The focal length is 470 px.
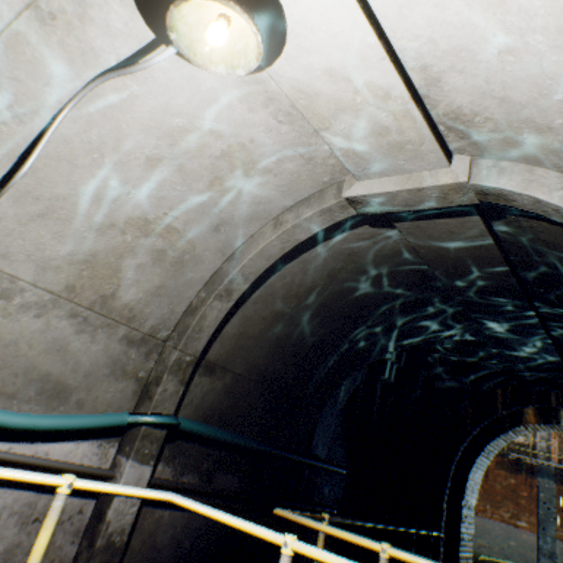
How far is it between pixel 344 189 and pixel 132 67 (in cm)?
198

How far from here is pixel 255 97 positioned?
3303mm

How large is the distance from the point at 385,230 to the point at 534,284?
183 cm

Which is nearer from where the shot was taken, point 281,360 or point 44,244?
point 44,244

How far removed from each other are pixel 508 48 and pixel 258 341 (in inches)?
155

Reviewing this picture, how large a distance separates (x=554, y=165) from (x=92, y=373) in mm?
3835

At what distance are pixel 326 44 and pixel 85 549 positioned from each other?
413 cm

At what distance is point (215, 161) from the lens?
12.4ft

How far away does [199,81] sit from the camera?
3173 mm

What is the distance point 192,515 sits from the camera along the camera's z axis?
503cm

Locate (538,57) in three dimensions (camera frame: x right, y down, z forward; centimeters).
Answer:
(128, -111, 211)

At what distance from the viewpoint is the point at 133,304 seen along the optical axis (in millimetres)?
4227

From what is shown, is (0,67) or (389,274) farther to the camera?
(389,274)

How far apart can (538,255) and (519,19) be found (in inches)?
114

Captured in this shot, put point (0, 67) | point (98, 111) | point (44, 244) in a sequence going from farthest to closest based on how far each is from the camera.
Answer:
point (44, 244)
point (98, 111)
point (0, 67)

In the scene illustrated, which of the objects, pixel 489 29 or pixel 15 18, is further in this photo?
pixel 15 18

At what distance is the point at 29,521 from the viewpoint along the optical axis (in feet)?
12.6

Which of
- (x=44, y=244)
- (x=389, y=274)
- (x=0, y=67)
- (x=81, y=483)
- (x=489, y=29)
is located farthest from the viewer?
(x=389, y=274)

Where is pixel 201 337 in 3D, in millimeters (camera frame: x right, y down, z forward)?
(-738, 481, 4553)

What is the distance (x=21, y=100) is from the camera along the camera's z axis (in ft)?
9.83

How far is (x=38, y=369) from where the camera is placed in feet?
12.4

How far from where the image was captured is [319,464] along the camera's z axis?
6.38 meters

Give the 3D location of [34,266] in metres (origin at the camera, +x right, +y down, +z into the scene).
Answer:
(-1.82, -0.14, 3.59)
